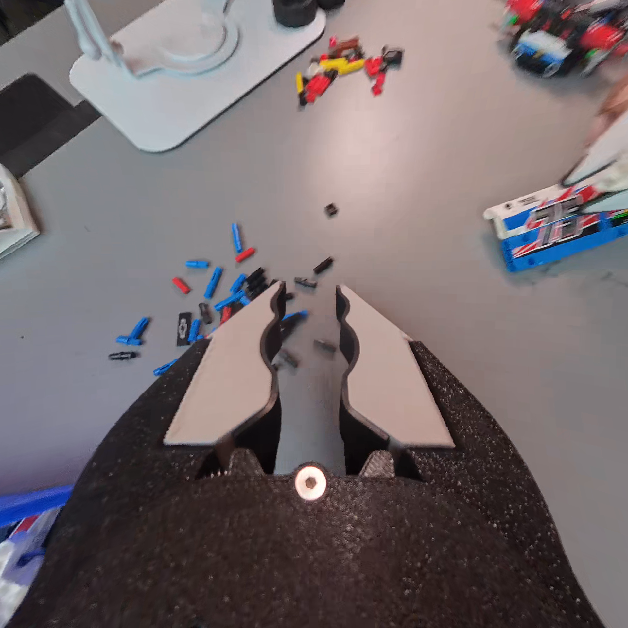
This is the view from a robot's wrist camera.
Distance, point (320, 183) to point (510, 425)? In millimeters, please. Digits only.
214
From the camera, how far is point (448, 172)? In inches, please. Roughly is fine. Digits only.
8
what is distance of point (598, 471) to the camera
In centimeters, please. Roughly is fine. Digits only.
15
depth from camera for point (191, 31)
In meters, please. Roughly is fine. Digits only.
0.26
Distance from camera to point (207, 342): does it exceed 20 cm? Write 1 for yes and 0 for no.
0
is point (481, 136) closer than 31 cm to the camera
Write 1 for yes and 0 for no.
1
